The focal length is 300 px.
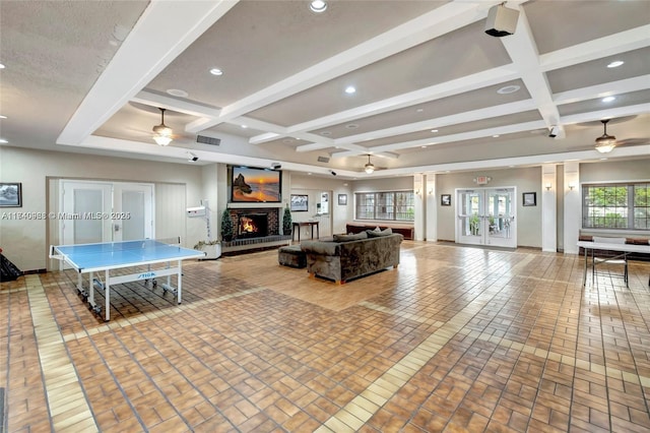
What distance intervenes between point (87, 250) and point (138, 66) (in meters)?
3.49

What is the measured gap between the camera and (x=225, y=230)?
834 cm

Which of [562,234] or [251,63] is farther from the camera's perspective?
[562,234]

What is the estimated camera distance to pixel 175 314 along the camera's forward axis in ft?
13.3

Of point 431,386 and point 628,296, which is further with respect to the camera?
point 628,296

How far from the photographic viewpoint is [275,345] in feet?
10.3

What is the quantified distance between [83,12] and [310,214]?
36.2 feet

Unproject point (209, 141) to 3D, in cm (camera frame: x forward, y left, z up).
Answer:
(750, 290, 188)

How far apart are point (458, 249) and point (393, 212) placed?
398 centimetres

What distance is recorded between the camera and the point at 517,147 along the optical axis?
28.5 ft

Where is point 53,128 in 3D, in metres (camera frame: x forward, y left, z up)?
(4.71, 4.29, 1.39)

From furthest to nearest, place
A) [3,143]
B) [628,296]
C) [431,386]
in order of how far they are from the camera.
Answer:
[3,143] → [628,296] → [431,386]

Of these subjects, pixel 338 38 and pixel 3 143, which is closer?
pixel 338 38

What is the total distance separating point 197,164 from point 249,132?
205 centimetres

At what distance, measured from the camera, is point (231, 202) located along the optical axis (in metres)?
8.62

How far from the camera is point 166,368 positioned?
2.72 meters

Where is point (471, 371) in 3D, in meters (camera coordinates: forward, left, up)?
(2.65, -1.30, -1.38)

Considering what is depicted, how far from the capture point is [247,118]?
19.0 feet

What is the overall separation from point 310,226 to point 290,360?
9903mm

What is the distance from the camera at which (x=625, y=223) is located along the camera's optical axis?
323 inches

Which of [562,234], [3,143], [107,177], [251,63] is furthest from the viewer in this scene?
[562,234]

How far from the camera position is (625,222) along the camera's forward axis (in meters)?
8.19

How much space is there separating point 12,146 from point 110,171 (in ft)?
5.50
